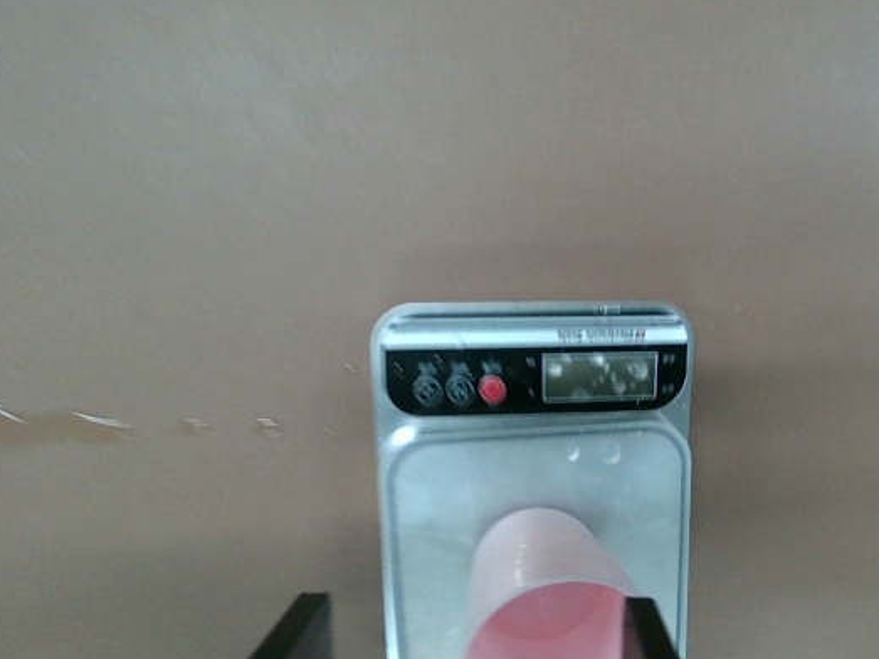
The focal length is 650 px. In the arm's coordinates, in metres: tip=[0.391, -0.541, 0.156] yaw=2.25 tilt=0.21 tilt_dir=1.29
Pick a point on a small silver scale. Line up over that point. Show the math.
Small silver scale: pixel (421, 520)
Spot straight below the gripper: (457, 438)
Error right in the image ≈ -0.018 m
Error up in the image ≈ -0.038 m
Image right, in the arm's axes = (cos(yaw), sin(yaw)) = (cos(2.25), sin(2.25)) = (-0.628, 0.778)
Image up, in the arm's axes = (-sin(yaw), cos(yaw)) = (-0.778, -0.628)
Move = error right × image right + error up × image up = -0.018 × (-0.628, 0.778) + (-0.038) × (-0.778, -0.628) = (0.041, 0.010) m
New position = tip + move = (0.391, -0.541) + (0.041, 0.010) = (0.432, -0.531) m
Length of the move = √(0.041² + 0.010²) = 0.042 m
Lined up before moving (within 0.02 m)? 0.042 ≥ 0.02, so no
